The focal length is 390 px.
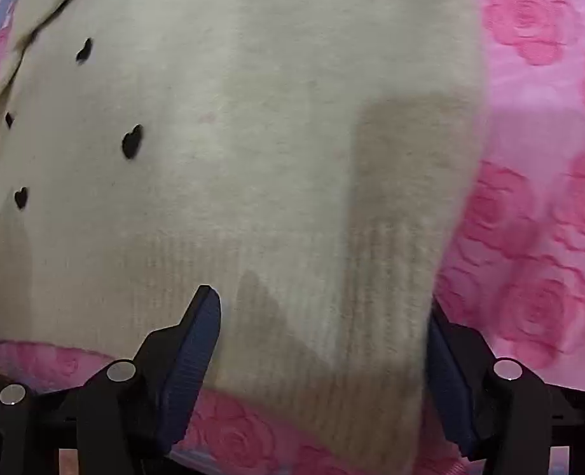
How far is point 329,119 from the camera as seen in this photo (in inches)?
5.14

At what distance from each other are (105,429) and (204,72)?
15.1 cm

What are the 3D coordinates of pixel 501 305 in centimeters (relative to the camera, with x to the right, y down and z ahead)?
(6.3, 2.2, 10.8)

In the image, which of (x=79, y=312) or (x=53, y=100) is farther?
(x=53, y=100)

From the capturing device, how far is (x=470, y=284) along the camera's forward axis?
0.372 feet

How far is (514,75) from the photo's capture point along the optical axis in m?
0.110

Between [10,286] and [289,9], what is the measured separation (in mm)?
296

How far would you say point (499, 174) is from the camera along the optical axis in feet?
0.365

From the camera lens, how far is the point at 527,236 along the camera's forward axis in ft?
0.345

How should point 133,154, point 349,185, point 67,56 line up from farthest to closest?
1. point 67,56
2. point 133,154
3. point 349,185

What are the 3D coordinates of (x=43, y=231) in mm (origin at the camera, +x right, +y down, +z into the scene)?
(-173, 0, 236)

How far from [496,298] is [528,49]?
8.6cm

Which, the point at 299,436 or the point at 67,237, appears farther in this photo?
the point at 67,237

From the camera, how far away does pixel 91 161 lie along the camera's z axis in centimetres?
20.7

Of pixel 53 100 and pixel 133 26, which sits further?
pixel 53 100

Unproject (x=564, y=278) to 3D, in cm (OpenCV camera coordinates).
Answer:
(8.1, 1.4, 9.8)

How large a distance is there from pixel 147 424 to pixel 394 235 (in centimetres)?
8.2

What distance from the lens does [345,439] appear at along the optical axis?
118 millimetres

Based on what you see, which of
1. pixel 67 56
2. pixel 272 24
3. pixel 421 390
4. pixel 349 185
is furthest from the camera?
pixel 67 56

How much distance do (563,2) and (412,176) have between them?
0.092m

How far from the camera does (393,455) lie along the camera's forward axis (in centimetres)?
10.9

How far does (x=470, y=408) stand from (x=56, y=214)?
0.252 meters

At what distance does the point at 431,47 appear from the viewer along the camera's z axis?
111 mm
